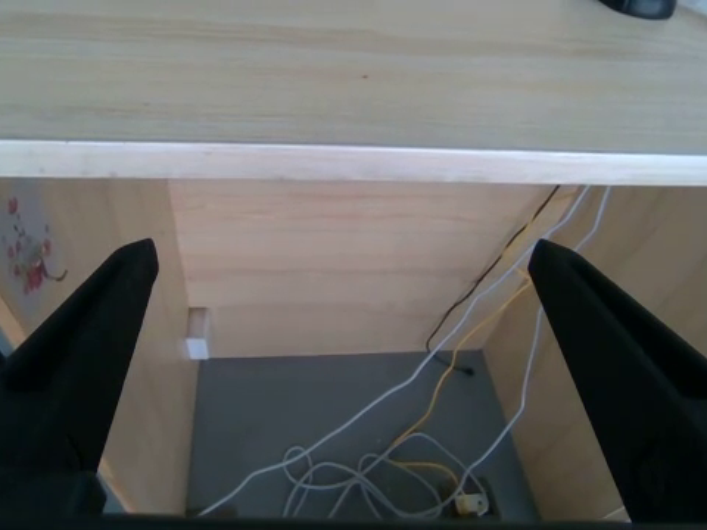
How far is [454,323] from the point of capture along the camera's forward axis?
1188 mm

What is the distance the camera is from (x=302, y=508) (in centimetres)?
99.0

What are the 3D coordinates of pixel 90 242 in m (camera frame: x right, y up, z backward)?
(-0.247, 0.021, -0.433)

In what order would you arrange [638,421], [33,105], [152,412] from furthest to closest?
[152,412]
[33,105]
[638,421]

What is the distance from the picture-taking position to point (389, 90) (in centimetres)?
26.5

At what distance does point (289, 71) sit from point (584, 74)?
180 millimetres

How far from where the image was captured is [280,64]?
27.4 cm

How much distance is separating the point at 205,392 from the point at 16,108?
0.972 metres

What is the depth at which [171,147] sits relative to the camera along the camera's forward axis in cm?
20.9

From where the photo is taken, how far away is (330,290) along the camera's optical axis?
1.044 m

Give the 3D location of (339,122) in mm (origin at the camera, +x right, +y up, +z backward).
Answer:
(-8, 69, -237)

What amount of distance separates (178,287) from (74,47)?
66.3 centimetres

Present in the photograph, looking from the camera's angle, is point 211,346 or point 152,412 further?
point 211,346

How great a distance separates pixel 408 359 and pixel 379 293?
9.74 inches

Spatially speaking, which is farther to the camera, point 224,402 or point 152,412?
point 224,402

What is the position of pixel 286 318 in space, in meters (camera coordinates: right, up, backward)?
(-0.156, -0.124, -1.095)

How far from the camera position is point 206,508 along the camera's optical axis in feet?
3.128

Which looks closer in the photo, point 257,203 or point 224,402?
point 257,203

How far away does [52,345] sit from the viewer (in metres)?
0.085

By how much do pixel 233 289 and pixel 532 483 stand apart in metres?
0.779

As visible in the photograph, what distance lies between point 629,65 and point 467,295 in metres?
0.821

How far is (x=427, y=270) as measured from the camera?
103.8 cm

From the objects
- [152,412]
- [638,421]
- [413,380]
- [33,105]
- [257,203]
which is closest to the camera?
[638,421]
